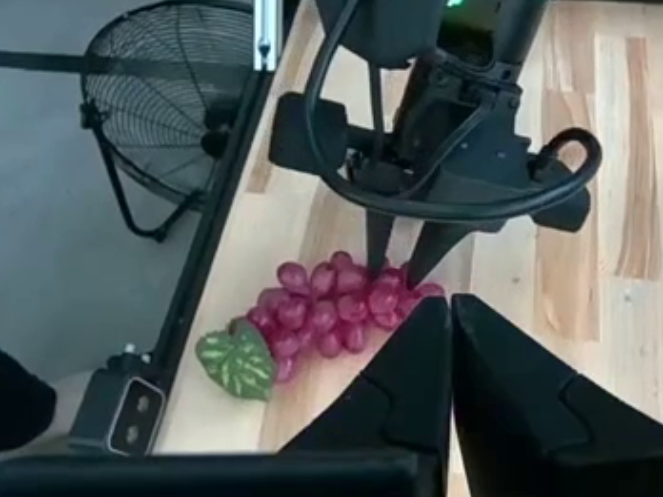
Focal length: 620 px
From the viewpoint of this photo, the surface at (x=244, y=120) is 21.0 inches away.
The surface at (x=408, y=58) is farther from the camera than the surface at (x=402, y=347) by 6.4 inches.
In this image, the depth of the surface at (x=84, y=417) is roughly 14.5 inches.
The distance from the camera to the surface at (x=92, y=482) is 1.4 inches.
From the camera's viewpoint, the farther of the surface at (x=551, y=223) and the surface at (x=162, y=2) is the surface at (x=162, y=2).
